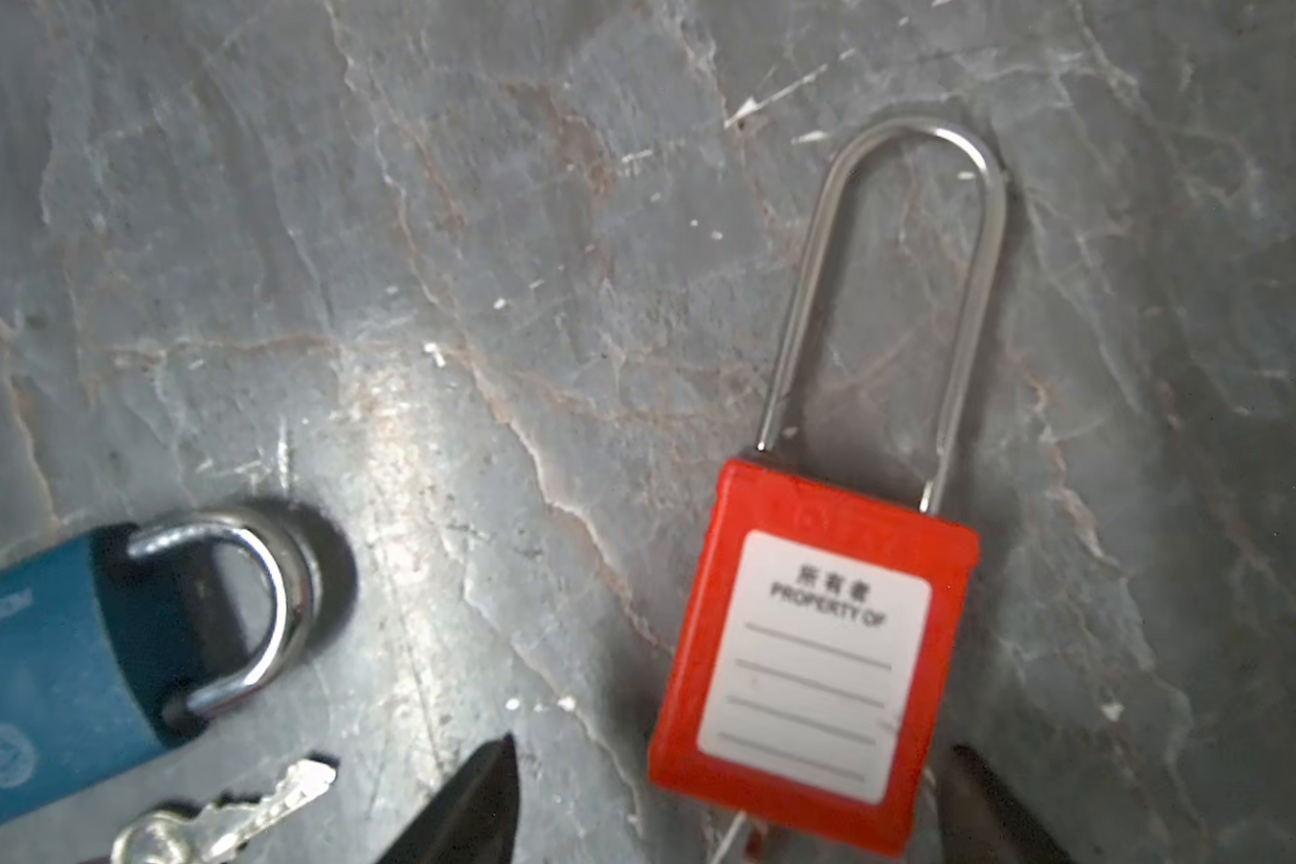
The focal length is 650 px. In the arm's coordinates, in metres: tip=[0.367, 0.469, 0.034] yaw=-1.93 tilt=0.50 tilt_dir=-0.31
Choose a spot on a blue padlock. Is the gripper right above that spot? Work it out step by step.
Blue padlock: pixel (49, 667)
Spot straight below the gripper: (721, 767)
Error right in the picture ≈ -0.110 m
Error up in the picture ≈ 0.011 m
Picture right, in the arm's axes = (cos(yaw), sin(yaw)) = (cos(-1.93), sin(-1.93)) = (-0.352, -0.936)
Picture up, in the arm's axes = (-sin(yaw), cos(yaw)) = (0.936, -0.352)
Move = error right * picture right + error up * picture up = -0.110 * (-0.352, -0.936) + 0.011 * (0.936, -0.352) = (0.049, 0.099) m
Target = tip + move = (0.367, 0.469) + (0.049, 0.099) = (0.416, 0.568) m
Distance to move = sqrt(0.049^2 + 0.099^2) = 0.110 m
Lined up (within 0.02 m)? 0.110 >= 0.02, so no
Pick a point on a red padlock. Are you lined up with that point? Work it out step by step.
Red padlock: pixel (815, 657)
Spot straight below the gripper: (721, 767)
Error right in the picture ≈ 0.013 m
Error up in the picture ≈ 0.016 m
Picture right, in the arm's axes = (cos(yaw), sin(yaw)) = (cos(-1.93), sin(-1.93)) = (-0.352, -0.936)
Picture up, in the arm's axes = (-sin(yaw), cos(yaw)) = (0.936, -0.352)
Move = error right * picture right + error up * picture up = 0.013 * (-0.352, -0.936) + 0.016 * (0.936, -0.352) = (0.010, -0.018) m
Target = tip + move = (0.367, 0.469) + (0.010, -0.018) = (0.377, 0.451) m
Distance to move = sqrt(0.010^2 + (-0.018)^2) = 0.021 m
Lined up (within 0.02 m)? 0.021 >= 0.02, so no
